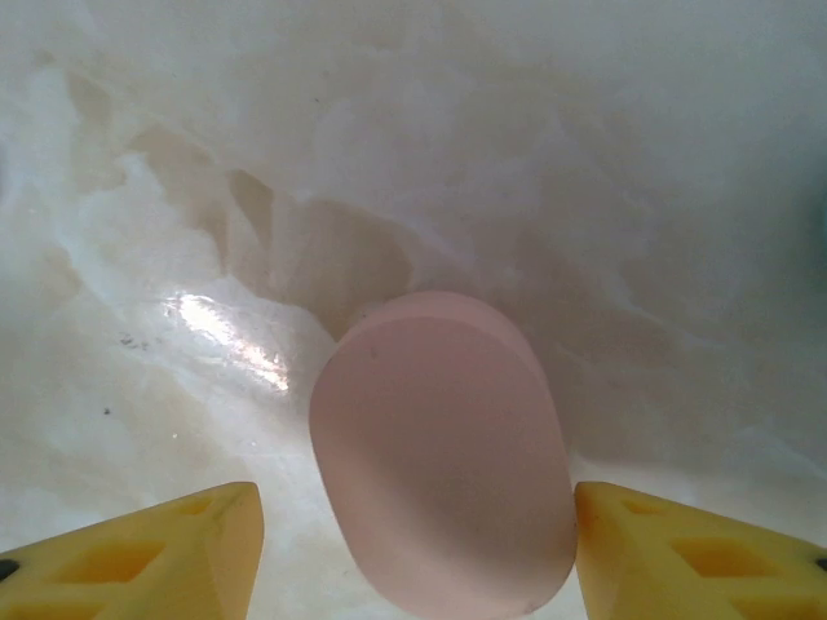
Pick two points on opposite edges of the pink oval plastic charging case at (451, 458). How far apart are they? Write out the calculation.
Real size ≈ 4.0 cm
Edge pixels: (328, 494), (558, 428)
Size in pixels = sqrt((558 - 328)^2 + (494 - 428)^2) = 239 px
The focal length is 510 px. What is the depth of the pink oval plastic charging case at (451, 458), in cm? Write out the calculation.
Depth = focal length * real size / size in pixels = 510 * 4.0 / 239 = 8.5 cm
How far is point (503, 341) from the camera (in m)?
0.077
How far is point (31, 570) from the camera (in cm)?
6.2
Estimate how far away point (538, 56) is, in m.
0.086
